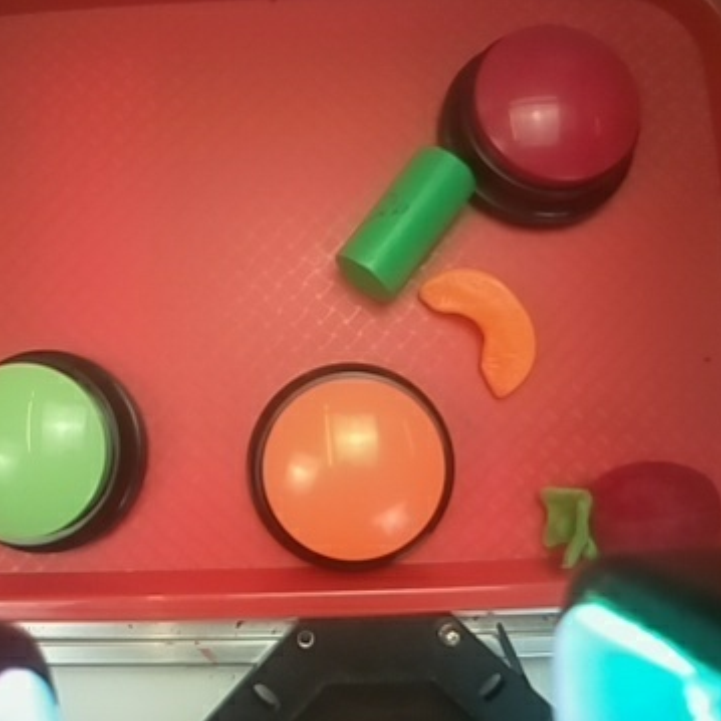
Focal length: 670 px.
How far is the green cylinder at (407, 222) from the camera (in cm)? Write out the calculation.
Actual size: about 3.0 cm
Edges: (380, 201), (437, 245)
Apparent size = sqrt((437 - 380)^2 + (245 - 201)^2) = 72 px
Depth = focal length * actual size / apparent size = 670 * 3.0 / 72 = 27.9 cm
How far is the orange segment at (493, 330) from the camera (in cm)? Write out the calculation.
Actual size: about 5.7 cm
Edges: (447, 269), (527, 375)
Apparent size = sqrt((527 - 447)^2 + (375 - 269)^2) = 133 px
Depth = focal length * actual size / apparent size = 670 * 5.7 / 133 = 28.7 cm
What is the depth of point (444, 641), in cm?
27.6
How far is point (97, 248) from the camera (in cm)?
30.3
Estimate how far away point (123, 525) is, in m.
0.29
